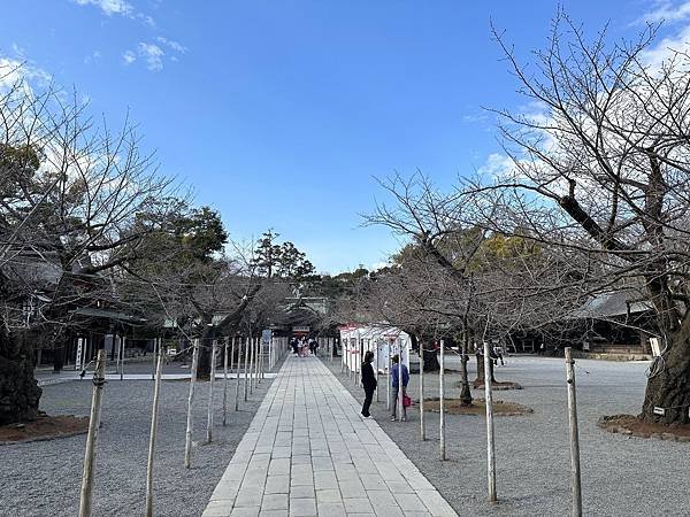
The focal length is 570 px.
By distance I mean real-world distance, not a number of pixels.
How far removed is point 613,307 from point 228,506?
33214mm

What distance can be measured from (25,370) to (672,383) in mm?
12042

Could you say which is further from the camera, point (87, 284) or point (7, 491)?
point (87, 284)

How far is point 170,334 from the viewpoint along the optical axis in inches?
1521

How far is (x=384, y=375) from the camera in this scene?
76.3 feet

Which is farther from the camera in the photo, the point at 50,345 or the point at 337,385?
the point at 337,385

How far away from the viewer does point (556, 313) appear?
25.2 ft

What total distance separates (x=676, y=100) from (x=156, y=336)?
36.4 m

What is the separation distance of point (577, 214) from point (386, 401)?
992 cm

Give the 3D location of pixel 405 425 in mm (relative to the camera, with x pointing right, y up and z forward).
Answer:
(1235, -3422, 11578)

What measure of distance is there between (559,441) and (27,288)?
9.63 meters

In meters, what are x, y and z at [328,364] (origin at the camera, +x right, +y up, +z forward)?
(-1.07, -6.82, 36.28)

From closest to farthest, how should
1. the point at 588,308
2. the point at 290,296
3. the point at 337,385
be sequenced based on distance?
1. the point at 588,308
2. the point at 337,385
3. the point at 290,296

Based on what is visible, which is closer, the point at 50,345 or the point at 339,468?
the point at 339,468

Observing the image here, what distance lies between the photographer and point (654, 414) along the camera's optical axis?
1084cm

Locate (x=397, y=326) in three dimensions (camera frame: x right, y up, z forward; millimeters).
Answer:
(1759, -2300, 19031)

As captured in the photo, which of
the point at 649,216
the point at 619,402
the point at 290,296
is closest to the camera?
the point at 649,216

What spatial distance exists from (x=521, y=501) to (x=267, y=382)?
18.4m

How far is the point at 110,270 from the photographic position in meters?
11.0

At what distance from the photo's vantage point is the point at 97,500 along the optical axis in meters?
5.99

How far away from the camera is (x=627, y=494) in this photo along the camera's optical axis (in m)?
6.39

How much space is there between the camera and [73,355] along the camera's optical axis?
32.5 metres

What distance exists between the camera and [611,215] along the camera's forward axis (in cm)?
666
